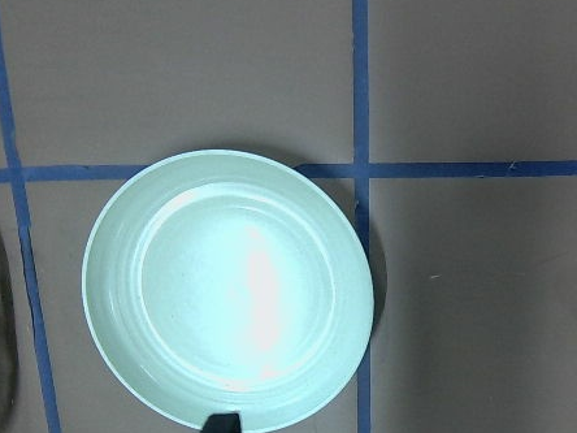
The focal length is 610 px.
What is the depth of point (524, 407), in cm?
44.3
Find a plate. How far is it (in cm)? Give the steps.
Pixel: (229, 281)
Opposite edges: (82, 273), (372, 308)
Span in the image = sqrt((372 - 82)^2 + (308 - 273)^2) = 292 px
Real span ≈ 19.6 cm
Depth = focal length * real span / span in the image = 610 * 19.6 / 292 = 40.9 cm
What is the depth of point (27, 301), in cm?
43.8
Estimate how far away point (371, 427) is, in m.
0.45
